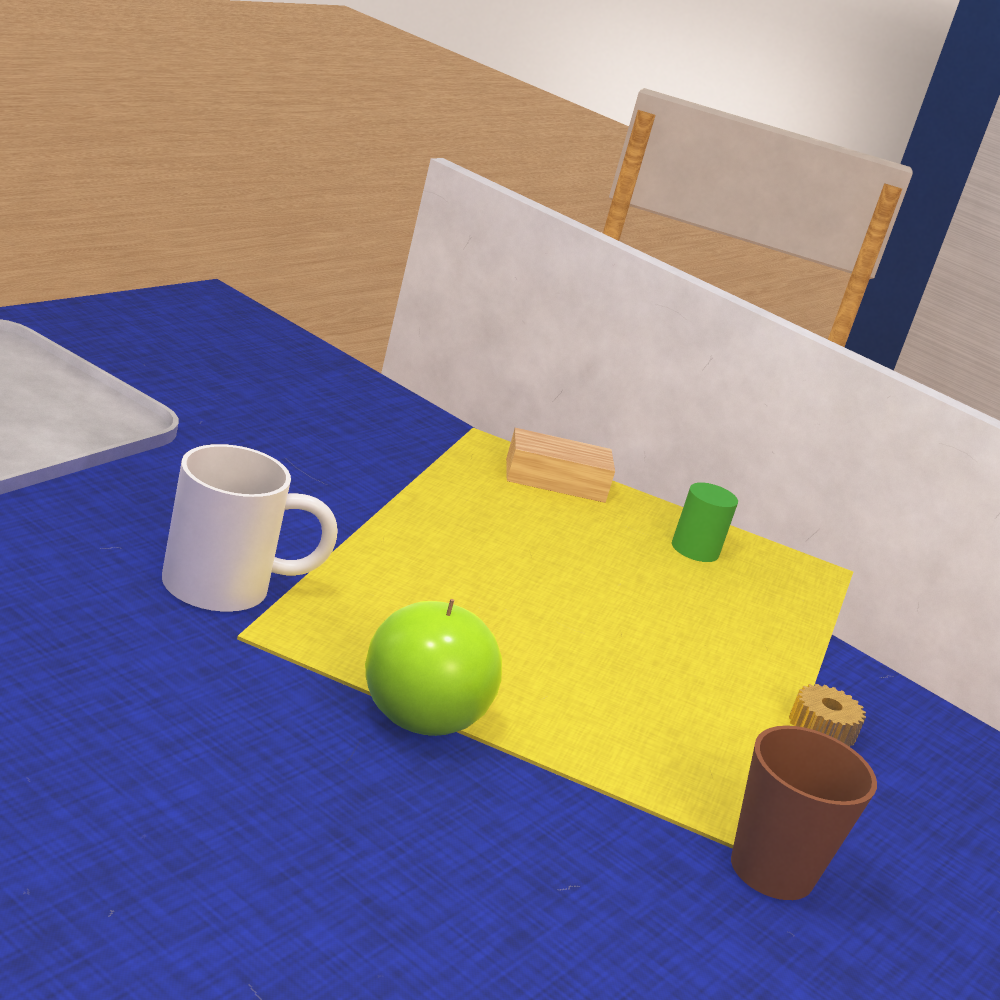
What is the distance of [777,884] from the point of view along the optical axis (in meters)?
0.878

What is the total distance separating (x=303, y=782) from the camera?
877 mm

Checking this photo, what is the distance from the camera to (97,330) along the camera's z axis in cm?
135.2

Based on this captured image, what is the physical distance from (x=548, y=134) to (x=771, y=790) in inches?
201.27

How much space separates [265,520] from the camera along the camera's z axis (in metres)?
0.987

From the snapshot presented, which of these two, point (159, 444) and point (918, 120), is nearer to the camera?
point (159, 444)

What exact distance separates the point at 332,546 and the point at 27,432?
0.279m

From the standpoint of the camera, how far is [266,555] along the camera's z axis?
1006 millimetres

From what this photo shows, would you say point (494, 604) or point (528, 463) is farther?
point (528, 463)

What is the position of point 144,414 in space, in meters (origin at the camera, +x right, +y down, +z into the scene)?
(-0.275, -0.066, 1.225)

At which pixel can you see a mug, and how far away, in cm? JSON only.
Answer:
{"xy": [234, 528], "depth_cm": 97.9}

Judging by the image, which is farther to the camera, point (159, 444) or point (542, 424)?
point (542, 424)

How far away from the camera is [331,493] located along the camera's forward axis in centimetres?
119.2

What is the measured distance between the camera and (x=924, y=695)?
1.140m

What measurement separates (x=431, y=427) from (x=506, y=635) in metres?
0.324

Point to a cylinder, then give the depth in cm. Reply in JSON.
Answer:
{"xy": [704, 522], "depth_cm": 122.2}

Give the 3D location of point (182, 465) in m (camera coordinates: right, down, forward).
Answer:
(-0.197, -0.021, 0.985)

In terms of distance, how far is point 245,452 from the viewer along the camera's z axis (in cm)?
102.7

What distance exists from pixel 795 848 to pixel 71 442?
603 millimetres
